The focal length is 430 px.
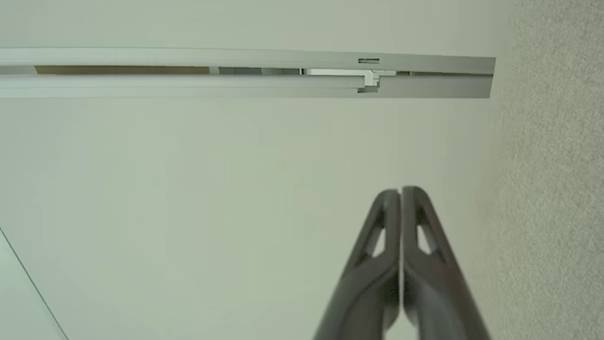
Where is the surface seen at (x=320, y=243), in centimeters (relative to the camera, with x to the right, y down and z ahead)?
(4.2, 15.9, 93.1)

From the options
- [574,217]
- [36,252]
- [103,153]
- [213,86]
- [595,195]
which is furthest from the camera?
[36,252]

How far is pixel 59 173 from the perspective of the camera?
0.884 metres

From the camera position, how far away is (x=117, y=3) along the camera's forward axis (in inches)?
28.00

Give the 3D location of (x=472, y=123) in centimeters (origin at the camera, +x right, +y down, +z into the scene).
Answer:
(31.2, -8.5, 74.2)

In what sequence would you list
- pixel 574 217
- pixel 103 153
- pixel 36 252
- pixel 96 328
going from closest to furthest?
pixel 574 217 → pixel 103 153 → pixel 36 252 → pixel 96 328

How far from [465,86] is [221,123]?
44.1cm

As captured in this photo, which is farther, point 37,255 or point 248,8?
point 37,255

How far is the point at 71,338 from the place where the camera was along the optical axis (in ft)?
3.777

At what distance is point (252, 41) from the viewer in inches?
28.33

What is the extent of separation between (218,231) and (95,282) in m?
0.325

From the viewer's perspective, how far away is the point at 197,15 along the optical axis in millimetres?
707

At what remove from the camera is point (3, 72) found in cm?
78.9

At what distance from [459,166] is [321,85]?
12.28 inches

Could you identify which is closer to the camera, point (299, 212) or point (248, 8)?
point (248, 8)

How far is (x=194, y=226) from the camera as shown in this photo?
0.924m

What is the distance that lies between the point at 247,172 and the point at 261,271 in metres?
0.260

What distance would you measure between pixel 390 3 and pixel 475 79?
7.88 inches

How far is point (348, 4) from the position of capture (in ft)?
2.193

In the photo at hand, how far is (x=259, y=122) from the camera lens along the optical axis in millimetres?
788

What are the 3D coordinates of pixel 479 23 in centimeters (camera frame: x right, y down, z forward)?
(28.8, -24.1, 65.4)

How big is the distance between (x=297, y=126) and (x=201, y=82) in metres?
0.176

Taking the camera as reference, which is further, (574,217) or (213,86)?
(213,86)
